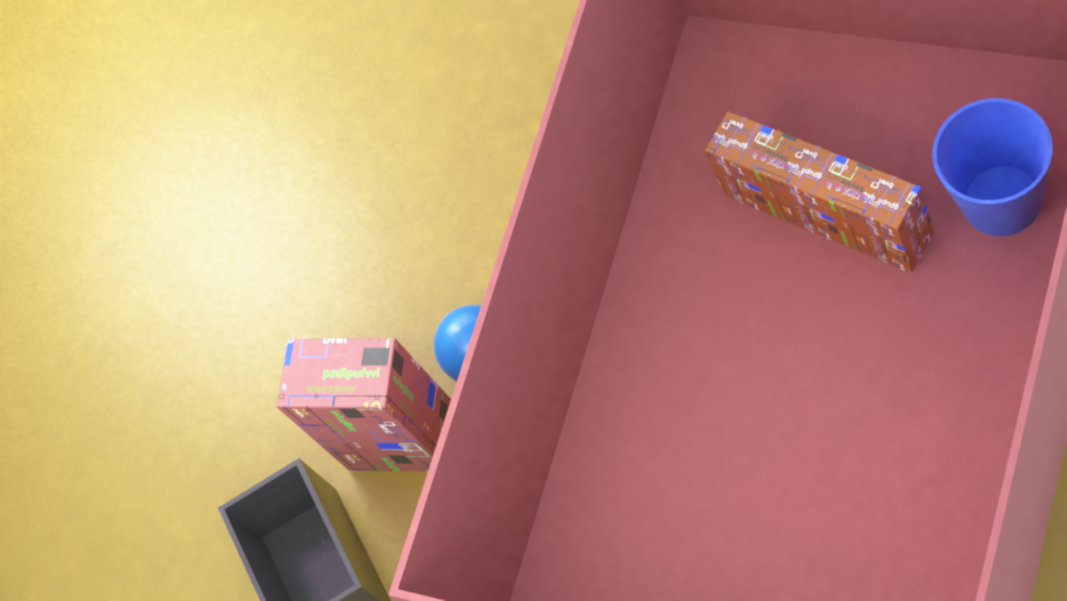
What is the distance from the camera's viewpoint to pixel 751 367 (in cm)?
169.9

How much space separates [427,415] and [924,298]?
407 millimetres

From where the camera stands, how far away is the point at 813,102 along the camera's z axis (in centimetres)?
177.6

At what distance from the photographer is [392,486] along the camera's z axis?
175.3 centimetres

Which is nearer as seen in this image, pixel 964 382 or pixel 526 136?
pixel 964 382

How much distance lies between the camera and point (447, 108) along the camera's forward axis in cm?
188.3

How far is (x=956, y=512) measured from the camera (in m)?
1.604

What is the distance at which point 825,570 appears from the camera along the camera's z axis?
161.6 cm

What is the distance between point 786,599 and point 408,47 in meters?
0.632

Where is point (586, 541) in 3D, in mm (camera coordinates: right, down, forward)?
(42, 192, 1681)

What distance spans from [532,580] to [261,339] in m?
0.345

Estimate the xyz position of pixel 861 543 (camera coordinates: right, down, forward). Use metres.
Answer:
(0.251, 0.186, 1.616)

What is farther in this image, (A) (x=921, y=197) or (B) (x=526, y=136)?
(B) (x=526, y=136)

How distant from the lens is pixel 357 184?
187.9cm

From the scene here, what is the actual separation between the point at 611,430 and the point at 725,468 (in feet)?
0.333

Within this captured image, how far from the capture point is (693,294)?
5.706ft
